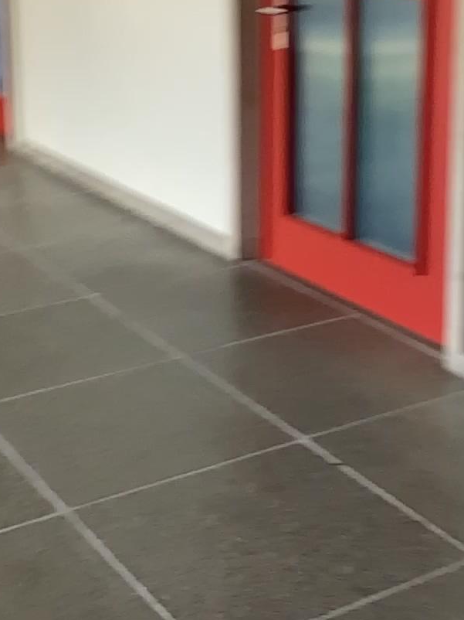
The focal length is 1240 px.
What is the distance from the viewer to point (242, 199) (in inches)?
186

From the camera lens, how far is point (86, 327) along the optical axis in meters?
4.14

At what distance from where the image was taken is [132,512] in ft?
9.86

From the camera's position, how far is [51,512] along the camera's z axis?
9.86 feet

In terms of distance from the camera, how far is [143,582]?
2727 millimetres

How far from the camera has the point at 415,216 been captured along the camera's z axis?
3.84m

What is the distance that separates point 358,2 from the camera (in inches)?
162

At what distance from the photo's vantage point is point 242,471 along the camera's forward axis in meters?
3.20

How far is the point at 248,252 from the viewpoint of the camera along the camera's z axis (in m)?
4.76
